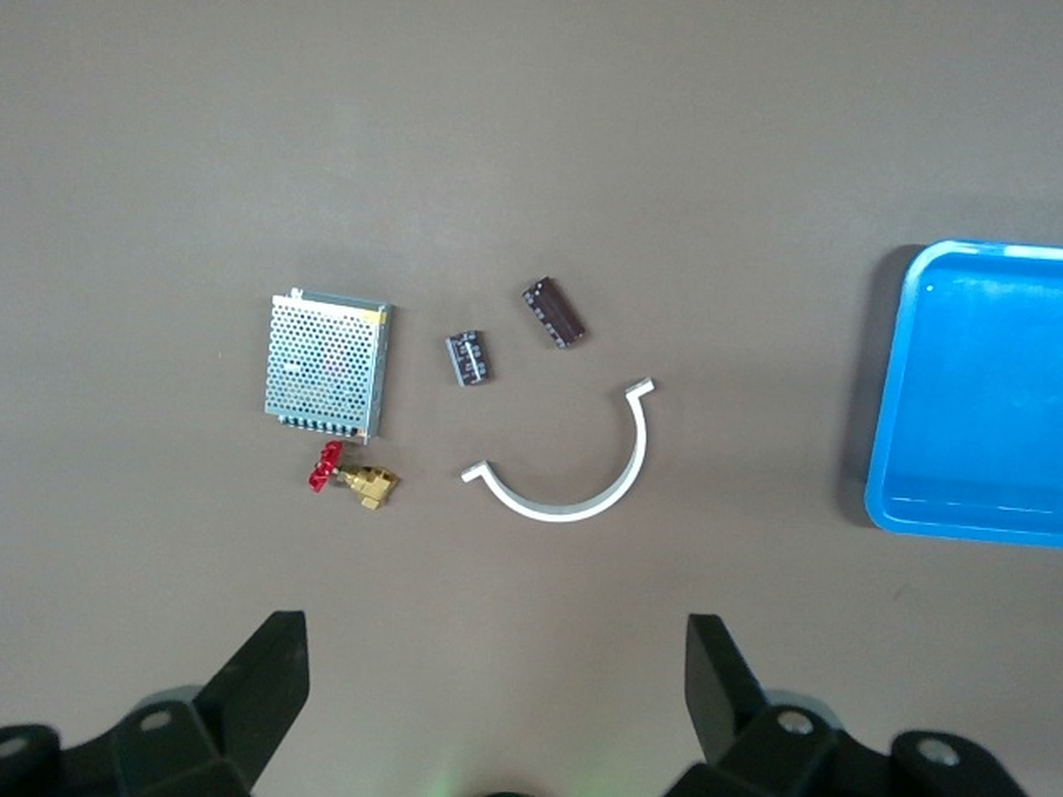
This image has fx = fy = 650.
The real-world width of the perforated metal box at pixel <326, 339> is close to 10.5 cm.
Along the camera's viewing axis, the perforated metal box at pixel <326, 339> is 58.0 cm out.
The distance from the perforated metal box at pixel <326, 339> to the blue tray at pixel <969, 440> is 60.2 cm.
